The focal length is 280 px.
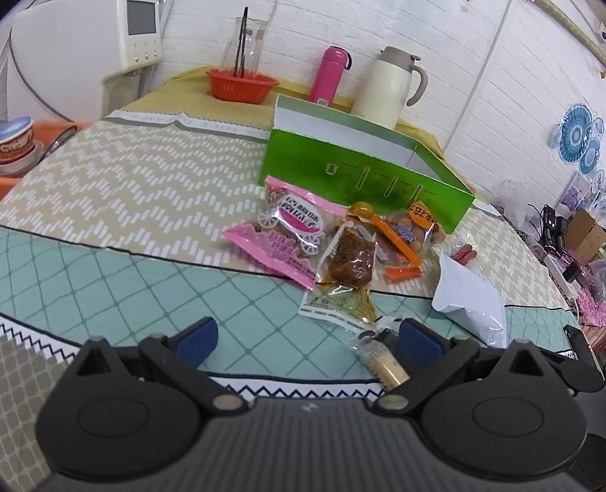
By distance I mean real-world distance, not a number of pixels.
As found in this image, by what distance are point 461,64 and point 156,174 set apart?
90.9cm

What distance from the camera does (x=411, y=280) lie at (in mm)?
263

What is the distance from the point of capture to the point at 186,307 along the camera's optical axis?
0.548 ft

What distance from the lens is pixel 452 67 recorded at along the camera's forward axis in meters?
0.666

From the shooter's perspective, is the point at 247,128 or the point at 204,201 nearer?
the point at 204,201

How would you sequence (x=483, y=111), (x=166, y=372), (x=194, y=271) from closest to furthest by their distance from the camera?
(x=166, y=372)
(x=194, y=271)
(x=483, y=111)

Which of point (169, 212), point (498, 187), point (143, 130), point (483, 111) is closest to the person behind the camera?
point (169, 212)

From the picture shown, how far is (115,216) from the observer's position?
0.200 metres

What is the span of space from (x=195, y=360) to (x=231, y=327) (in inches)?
2.42

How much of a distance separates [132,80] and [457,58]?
95.8 cm

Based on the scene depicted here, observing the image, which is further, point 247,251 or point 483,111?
point 483,111

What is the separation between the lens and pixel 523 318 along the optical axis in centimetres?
28.2

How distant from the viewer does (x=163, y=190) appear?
0.247 meters

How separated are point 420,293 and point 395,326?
62mm

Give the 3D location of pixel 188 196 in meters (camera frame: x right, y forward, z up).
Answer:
(-0.120, 0.252, 0.054)

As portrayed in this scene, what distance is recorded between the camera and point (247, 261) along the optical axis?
0.215 meters

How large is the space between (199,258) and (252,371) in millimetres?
96

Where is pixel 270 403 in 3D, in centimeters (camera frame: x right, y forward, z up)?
(-1.0, 5.9, -3.6)

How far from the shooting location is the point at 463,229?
0.412 metres

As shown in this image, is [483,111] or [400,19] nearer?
[400,19]

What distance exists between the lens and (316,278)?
21.7cm

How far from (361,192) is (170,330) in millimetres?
249

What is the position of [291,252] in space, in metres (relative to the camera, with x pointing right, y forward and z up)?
(-0.015, 0.213, 0.000)
